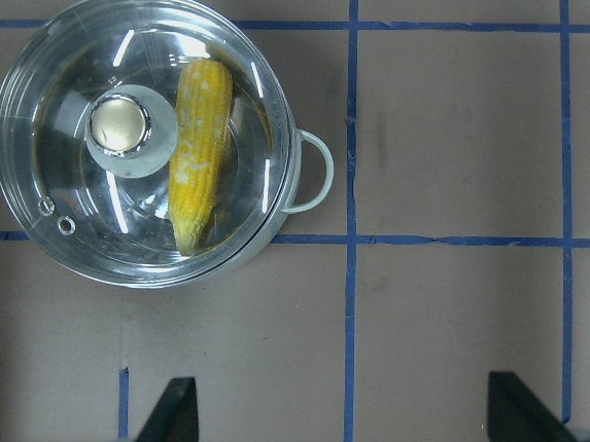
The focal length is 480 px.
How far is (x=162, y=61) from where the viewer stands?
1.507 feet

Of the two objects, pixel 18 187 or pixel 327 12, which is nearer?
pixel 18 187

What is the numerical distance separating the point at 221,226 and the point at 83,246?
124 mm

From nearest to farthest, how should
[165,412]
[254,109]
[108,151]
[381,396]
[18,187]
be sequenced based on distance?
1. [165,412]
2. [108,151]
3. [18,187]
4. [254,109]
5. [381,396]

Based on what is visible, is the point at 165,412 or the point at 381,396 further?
the point at 381,396

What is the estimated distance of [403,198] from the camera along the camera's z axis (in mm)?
523

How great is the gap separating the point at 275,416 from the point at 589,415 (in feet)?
1.129

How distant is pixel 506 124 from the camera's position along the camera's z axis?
0.520 meters

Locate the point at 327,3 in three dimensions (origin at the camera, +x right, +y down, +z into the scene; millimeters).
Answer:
(37, -244, 527)

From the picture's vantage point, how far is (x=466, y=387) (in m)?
0.520

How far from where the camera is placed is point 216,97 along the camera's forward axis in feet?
1.439

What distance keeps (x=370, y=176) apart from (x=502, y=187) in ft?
0.484

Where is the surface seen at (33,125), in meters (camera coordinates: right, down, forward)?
(-0.223, -0.081, 0.409)

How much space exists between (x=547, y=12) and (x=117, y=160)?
0.484 meters

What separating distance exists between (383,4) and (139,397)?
1.686 feet

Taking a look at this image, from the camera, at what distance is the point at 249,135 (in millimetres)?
472

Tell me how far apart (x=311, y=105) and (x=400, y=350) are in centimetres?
28.8

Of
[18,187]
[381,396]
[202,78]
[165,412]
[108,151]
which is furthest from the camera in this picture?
[381,396]

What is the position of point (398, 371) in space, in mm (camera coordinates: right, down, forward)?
(114, 165, 522)

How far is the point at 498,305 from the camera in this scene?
1.703 feet

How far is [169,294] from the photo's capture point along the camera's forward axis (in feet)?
1.745

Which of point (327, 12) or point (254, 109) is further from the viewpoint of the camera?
point (327, 12)

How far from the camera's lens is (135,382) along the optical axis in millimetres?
532
